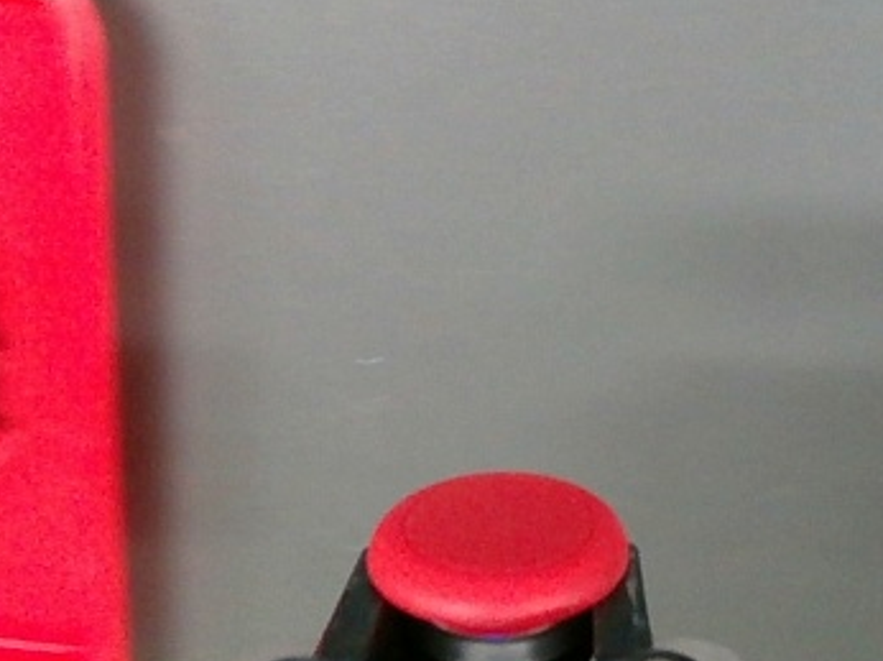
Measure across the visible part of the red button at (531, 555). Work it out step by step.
Real span ≈ 3.9 cm
Opposite edges: (366, 555), (629, 555)
Span in pixels = 629 - 366 = 263 px
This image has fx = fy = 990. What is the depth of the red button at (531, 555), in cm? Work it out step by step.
Depth = focal length · real span / span in pixels = 990 · 3.9 / 263 = 14.7 cm
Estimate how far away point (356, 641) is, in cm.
13.0
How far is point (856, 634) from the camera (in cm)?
42.6
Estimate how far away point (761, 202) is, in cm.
37.5
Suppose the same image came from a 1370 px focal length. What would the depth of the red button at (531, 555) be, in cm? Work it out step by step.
Depth = focal length · real span / span in pixels = 1370 · 3.9 / 263 = 20.3 cm
